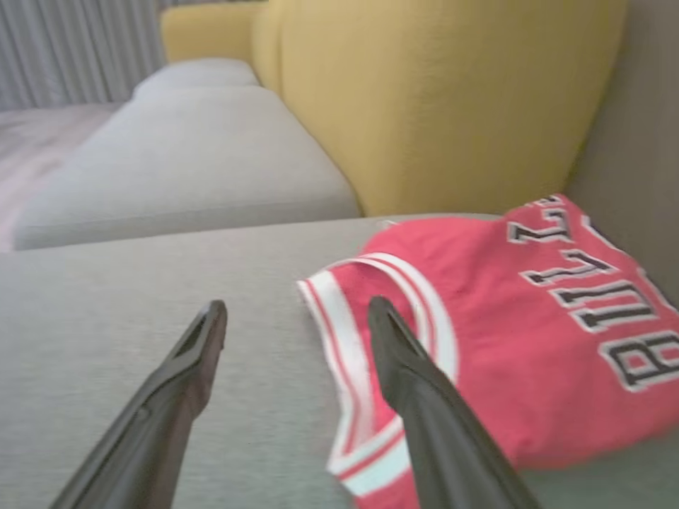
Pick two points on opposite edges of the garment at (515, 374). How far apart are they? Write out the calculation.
True size ≈ 13.6 cm
Edges: (470, 218), (542, 466)
Size in the image = √((542 − 470)² + (466 − 218)²) = 258 px
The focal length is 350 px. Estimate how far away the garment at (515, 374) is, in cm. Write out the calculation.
Distance from the camera = focal length × true size ÷ size in the image = 350 × 13.6 ÷ 258 = 18.4 cm
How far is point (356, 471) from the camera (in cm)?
14.9
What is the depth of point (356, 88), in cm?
60.6
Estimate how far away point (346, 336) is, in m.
0.21
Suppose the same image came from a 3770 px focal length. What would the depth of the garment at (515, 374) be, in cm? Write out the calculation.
Distance from the camera = focal length × true size ÷ size in the image = 3770 × 13.6 ÷ 258 = 198.7 cm
